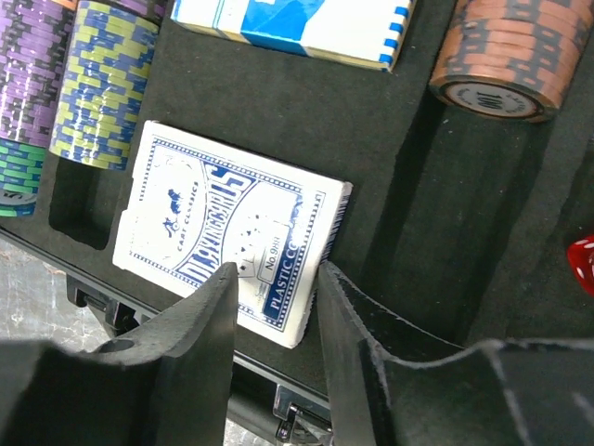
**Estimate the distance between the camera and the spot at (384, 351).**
6.9cm.

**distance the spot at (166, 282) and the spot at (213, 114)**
7.3cm.

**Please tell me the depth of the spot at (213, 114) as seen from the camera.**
16.4cm.

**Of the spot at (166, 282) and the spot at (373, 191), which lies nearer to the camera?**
The spot at (373, 191).

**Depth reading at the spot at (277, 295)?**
15.1cm.

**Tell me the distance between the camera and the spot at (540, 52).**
11.3cm.

